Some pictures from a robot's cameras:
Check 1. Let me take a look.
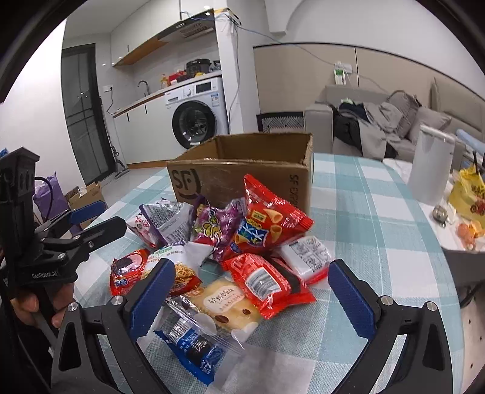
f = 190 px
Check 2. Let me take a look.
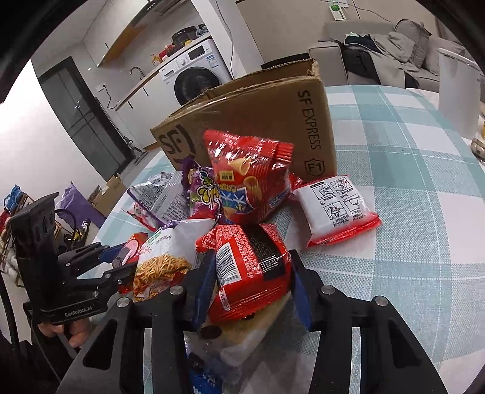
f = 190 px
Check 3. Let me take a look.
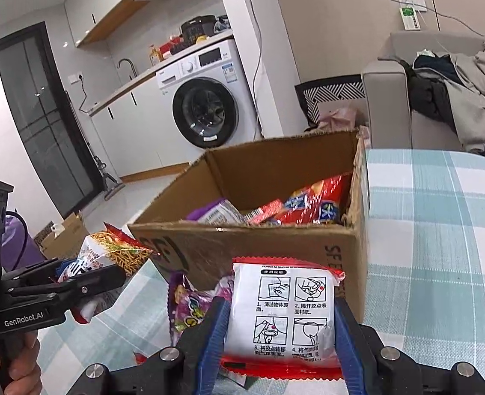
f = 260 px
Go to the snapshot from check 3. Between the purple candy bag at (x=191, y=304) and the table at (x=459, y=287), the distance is 240 millimetres.
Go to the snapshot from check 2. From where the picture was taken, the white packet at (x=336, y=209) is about 132 millimetres away.
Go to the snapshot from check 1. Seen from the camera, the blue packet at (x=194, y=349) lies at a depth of 112 millimetres.
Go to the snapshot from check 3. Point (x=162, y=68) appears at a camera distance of 1864 millimetres.
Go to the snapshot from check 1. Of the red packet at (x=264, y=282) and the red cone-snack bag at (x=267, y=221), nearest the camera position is the red packet.
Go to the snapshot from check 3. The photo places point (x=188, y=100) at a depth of 1875 millimetres.
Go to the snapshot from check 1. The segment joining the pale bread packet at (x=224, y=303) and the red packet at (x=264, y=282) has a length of 37 millimetres.
